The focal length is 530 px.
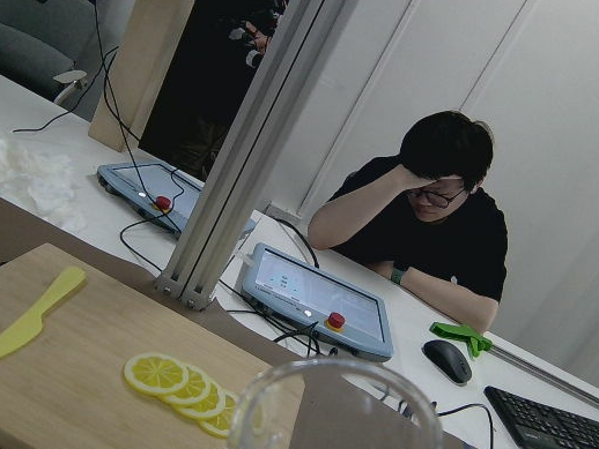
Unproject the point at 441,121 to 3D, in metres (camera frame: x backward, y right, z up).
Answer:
(-1.180, 0.311, 0.226)

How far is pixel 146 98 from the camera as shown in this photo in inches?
49.19

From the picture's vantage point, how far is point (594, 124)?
2336 millimetres

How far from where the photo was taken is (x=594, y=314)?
2.341 m

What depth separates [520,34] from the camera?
2.253m

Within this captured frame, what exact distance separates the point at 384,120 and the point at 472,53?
0.459 meters

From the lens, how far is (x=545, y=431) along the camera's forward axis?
3.280 feet

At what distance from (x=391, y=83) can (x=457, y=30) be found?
344mm

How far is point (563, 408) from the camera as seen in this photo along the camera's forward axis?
46.30 inches

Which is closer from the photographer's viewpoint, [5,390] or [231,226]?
[5,390]

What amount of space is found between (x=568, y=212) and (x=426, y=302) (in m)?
1.461

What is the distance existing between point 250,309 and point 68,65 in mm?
1813

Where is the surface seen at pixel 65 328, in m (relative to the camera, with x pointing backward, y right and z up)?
(-0.496, -0.219, -0.098)

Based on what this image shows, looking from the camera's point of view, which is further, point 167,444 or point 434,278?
point 434,278

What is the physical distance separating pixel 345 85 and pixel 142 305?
6.499 feet

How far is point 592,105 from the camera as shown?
231.5 cm

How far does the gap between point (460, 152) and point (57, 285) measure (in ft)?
2.887

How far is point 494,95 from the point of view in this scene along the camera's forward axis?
92.08 inches

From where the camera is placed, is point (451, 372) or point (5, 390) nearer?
point (5, 390)

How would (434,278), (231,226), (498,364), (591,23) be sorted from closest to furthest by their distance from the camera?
(231,226), (498,364), (434,278), (591,23)

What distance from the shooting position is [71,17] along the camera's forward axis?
7.348 feet

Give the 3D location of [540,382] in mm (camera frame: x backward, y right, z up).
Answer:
(-1238, 548, -360)

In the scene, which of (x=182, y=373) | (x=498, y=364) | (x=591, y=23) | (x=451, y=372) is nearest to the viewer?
(x=182, y=373)
